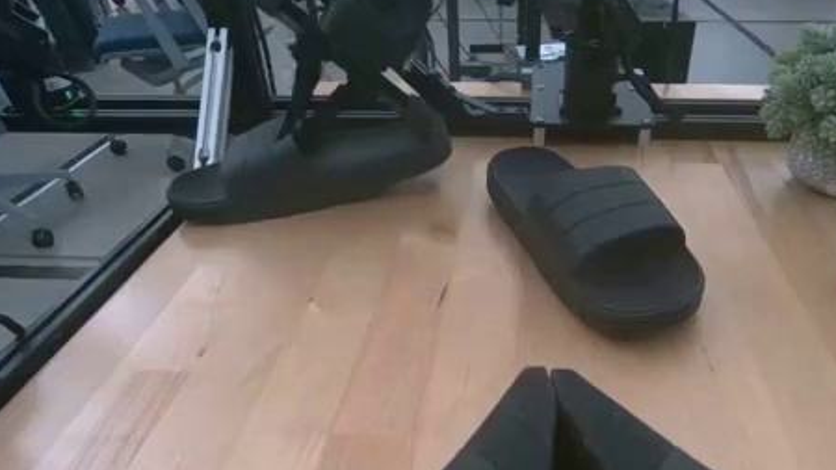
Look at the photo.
<question>Check whether the width of the black slide at (x=597, y=229) is under 200 millimetres.</question>
<answer>Yep</answer>
<question>For this image, determine the depth of the black slide at (x=597, y=229). Give it in millimetres. Leave out the unit.</question>
<answer>374</answer>
